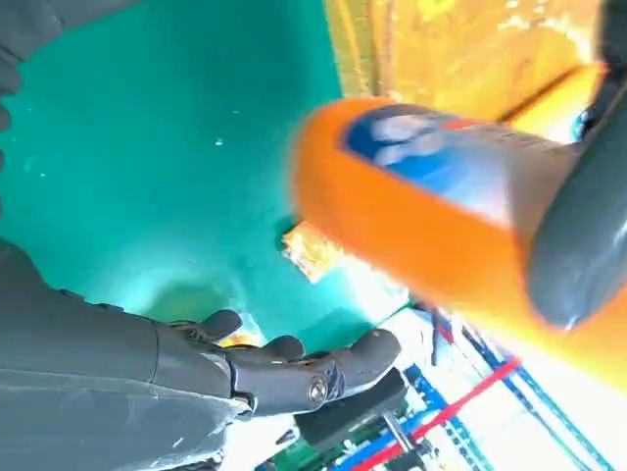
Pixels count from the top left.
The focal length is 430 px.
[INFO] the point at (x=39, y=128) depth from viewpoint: 23 cm
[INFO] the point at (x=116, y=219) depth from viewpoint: 30 cm
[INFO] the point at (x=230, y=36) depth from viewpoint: 24 cm
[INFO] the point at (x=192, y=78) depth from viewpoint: 25 cm
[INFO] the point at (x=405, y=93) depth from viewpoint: 35 cm
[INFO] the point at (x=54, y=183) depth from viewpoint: 25 cm
